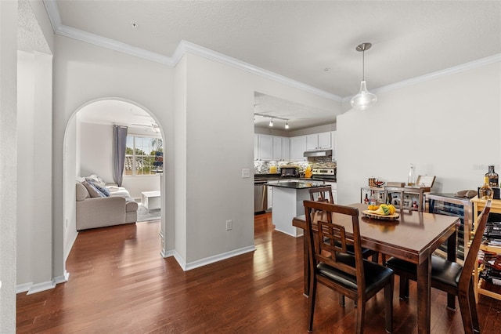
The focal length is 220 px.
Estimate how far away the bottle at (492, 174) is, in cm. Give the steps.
Endpoints: (488, 165), (497, 187)
Real size ≈ 23.5 cm
Size in the image = sqrt((497 - 488)^2 + (187 - 165)^2) = 24 px
Distance = focal length * real size / size in the image = 220 * 23.5 / 24 = 215.4 cm
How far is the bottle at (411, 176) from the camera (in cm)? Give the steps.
Endpoints: (411, 164), (410, 185)
Real size ≈ 35.4 cm
Size in the image = sqrt((411 - 410)^2 + (185 - 164)^2) = 21 px
Distance = focal length * real size / size in the image = 220 * 35.4 / 21 = 370.9 cm
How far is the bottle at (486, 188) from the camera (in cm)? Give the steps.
Endpoints: (485, 176), (485, 199)
Real size ≈ 22.7 cm
Size in the image = 199 - 176 = 23 px
Distance = focal length * real size / size in the image = 220 * 22.7 / 23 = 217.1 cm
